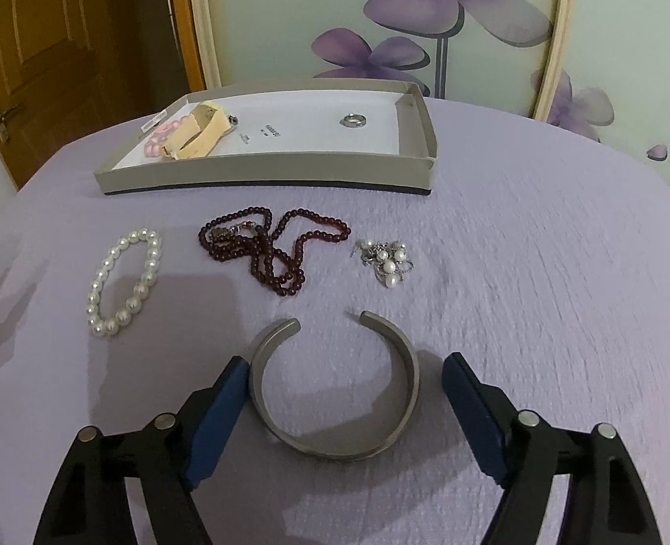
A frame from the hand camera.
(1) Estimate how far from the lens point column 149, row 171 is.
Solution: About 0.20 m.
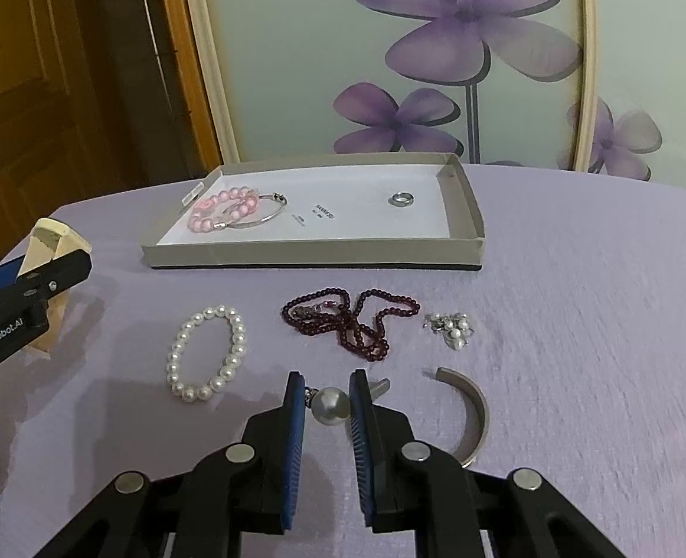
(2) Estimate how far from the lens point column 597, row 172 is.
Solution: About 0.73 m.
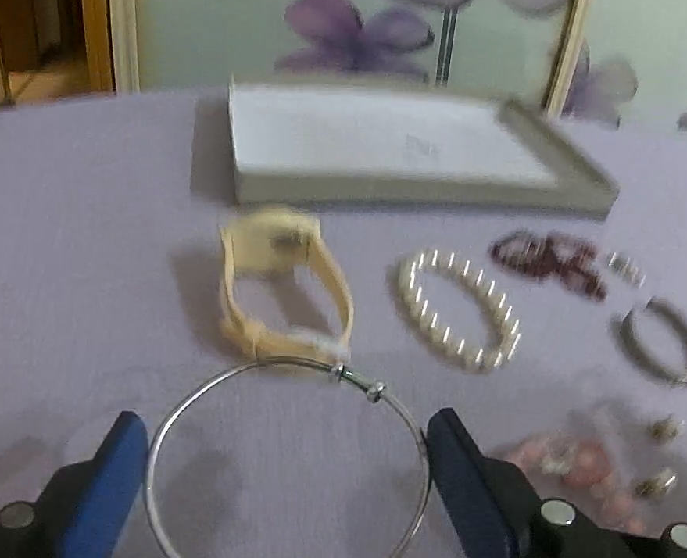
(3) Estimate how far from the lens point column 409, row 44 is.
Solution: About 0.78 m.
